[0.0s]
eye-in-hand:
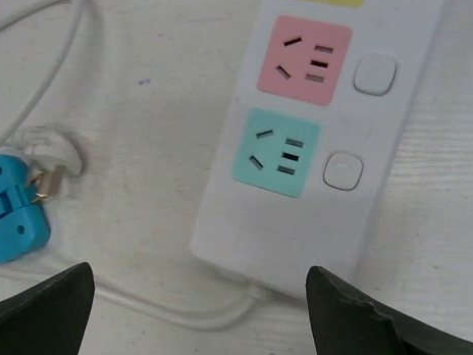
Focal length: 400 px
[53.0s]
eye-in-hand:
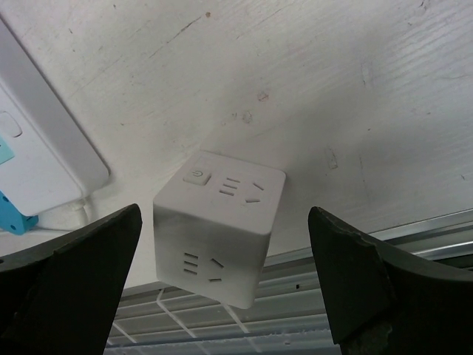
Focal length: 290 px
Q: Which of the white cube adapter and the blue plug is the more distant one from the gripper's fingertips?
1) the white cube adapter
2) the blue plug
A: 2
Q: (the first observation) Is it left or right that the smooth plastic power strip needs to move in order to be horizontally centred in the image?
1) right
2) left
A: 2
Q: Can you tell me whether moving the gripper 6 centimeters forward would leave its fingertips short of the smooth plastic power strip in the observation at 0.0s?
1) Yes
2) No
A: 1
